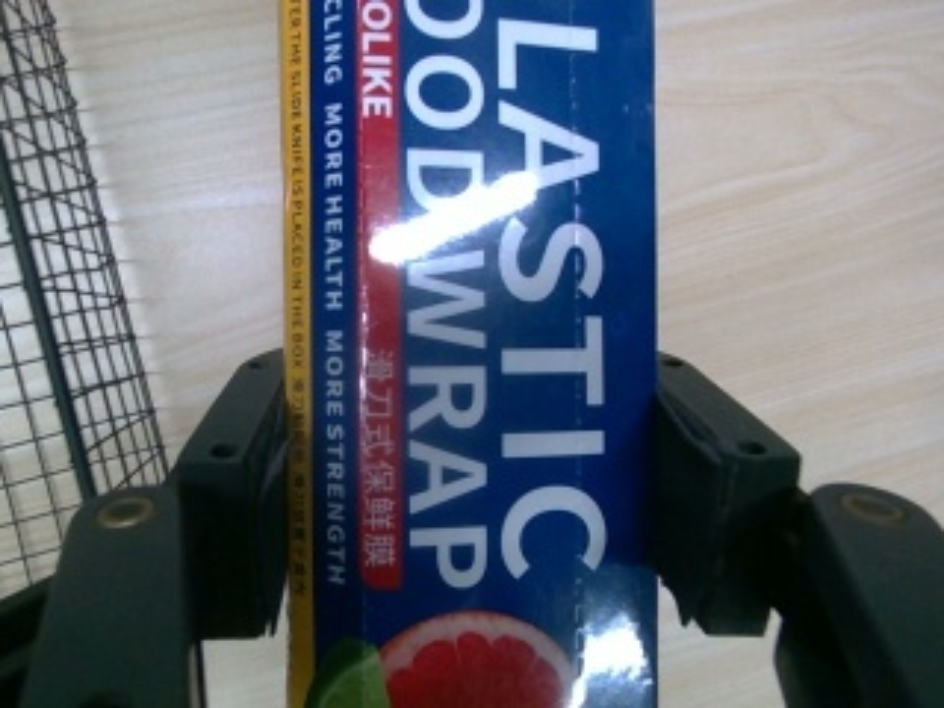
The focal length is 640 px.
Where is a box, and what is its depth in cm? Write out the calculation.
Position in the image: (470, 107)
Endpoints: (288, 354), (654, 352)
Size in the image = sqrt((654 - 288)**2 + (354 - 352)**2) = 366 px
True size ~ 4.3 cm
Depth = focal length * true size / size in the image = 640 * 4.3 / 366 = 7.5 cm
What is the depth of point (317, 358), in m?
0.069
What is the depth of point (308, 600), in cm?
7.0
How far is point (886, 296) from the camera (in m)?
0.253
